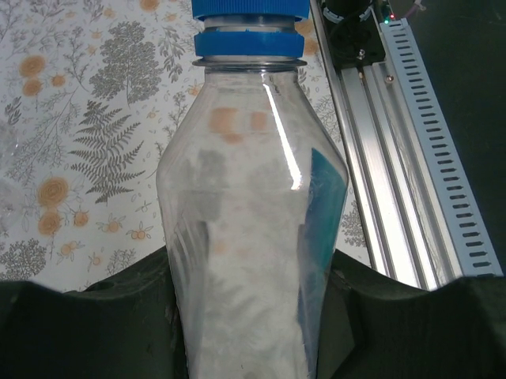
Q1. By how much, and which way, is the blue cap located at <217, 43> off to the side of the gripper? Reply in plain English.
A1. Roughly 0.4 inches to the left for the blue cap located at <217, 43>.

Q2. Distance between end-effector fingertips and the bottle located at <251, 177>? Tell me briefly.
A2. My estimate: 3.1 inches.

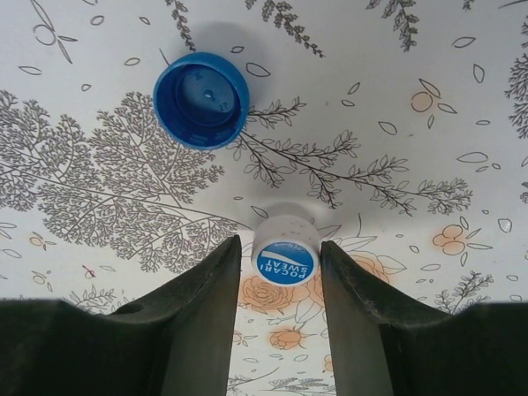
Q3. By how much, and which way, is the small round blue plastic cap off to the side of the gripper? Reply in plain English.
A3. Roughly 1.1 inches to the left for the small round blue plastic cap.

